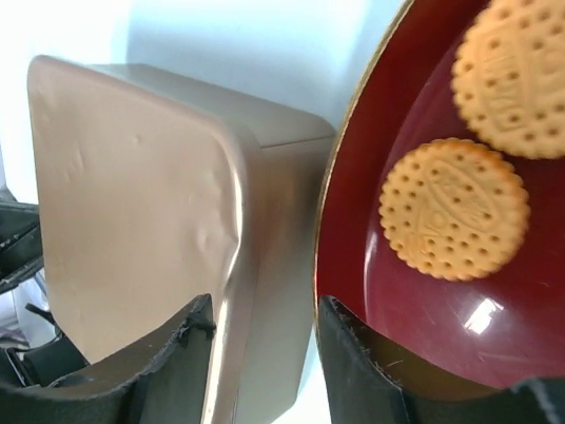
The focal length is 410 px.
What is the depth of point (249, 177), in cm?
14.0
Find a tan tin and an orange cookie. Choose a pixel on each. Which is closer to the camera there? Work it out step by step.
Tan tin: pixel (180, 181), depth ≈ 15.8 cm
Orange cookie: pixel (454, 200), depth ≈ 13.4 cm
Comparison: 13.4 < 15.8
Answer: orange cookie
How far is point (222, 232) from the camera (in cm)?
14.8
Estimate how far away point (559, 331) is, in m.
0.132
